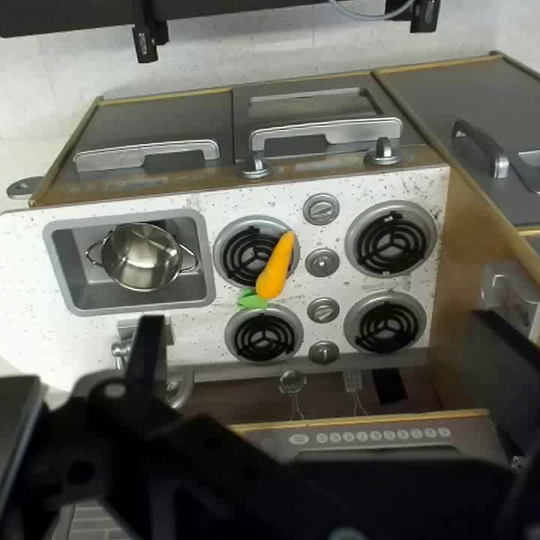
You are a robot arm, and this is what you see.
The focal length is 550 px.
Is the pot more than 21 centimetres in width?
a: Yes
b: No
b
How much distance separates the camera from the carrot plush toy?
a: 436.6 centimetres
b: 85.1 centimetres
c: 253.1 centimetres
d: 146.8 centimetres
b
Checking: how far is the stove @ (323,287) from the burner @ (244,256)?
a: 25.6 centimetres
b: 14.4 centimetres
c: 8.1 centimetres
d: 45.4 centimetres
b
